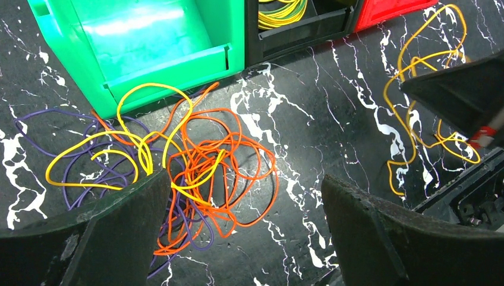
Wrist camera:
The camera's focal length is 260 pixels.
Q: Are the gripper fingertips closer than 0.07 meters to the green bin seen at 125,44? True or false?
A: False
